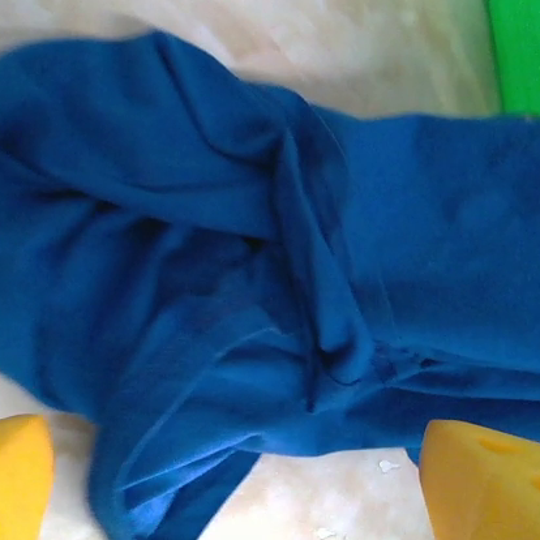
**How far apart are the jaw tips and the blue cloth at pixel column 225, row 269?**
approximately 12 cm

